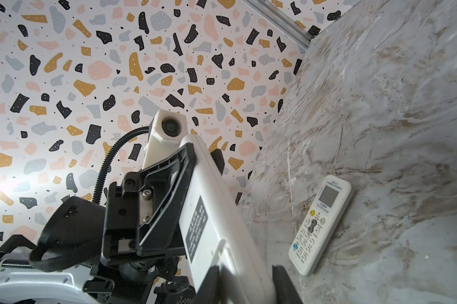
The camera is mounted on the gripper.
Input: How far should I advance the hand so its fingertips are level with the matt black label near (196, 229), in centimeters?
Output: 3.0
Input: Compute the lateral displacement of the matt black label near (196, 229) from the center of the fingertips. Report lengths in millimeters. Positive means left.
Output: 28
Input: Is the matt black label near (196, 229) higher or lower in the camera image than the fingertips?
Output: Higher
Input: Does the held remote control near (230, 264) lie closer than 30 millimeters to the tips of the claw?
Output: Yes
